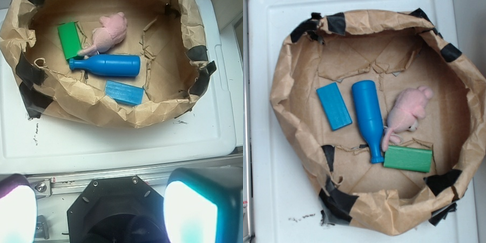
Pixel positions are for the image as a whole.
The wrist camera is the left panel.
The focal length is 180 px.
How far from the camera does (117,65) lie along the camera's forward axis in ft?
0.928

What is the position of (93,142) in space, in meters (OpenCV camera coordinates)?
(-0.046, 0.035, 0.290)

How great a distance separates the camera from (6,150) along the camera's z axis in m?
0.273

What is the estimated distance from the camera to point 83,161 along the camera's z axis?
0.286 metres

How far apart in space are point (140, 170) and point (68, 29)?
0.873ft

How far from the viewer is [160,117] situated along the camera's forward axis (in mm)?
191

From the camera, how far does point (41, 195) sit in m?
0.277

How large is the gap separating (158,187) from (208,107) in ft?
0.520

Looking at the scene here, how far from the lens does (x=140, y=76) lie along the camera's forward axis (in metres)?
0.307

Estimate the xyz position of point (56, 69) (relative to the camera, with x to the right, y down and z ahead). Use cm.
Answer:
(-11.0, -9.0, 29.2)

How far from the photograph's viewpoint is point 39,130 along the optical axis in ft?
0.924

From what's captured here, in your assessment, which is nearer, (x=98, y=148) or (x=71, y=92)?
(x=71, y=92)

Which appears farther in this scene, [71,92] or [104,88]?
[104,88]

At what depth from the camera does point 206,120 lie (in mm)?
316

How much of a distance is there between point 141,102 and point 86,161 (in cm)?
13.0

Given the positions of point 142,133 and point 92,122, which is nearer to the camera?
point 92,122

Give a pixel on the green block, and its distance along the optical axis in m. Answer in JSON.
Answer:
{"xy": [69, 39], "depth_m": 0.288}

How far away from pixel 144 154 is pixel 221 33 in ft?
0.828
